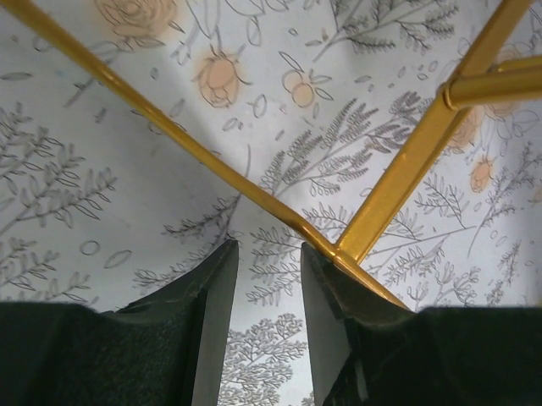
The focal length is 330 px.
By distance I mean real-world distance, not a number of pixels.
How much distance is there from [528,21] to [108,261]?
26.0 cm

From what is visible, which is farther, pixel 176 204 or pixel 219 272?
pixel 176 204

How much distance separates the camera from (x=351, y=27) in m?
0.150

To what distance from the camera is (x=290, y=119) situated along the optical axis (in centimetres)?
14.8

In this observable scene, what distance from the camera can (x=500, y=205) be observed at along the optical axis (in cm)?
22.1

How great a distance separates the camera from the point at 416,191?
0.187 metres

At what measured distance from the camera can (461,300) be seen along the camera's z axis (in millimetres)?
229

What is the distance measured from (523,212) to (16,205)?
296 millimetres

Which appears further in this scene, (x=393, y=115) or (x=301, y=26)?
(x=393, y=115)

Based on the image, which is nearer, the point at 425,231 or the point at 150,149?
the point at 150,149

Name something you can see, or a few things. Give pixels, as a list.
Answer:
- gold rail (406, 161)

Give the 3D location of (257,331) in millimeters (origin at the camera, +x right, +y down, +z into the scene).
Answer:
(-8, 63, 168)

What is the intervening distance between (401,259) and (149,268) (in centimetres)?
14.1

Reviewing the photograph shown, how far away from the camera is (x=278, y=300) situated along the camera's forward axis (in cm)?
16.8

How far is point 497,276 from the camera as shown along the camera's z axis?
9.41 inches

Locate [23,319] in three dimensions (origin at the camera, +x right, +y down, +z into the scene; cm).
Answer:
(-2.5, 1.1, 3.3)

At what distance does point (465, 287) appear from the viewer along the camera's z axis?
0.227 m

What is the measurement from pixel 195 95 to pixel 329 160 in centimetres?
7.0
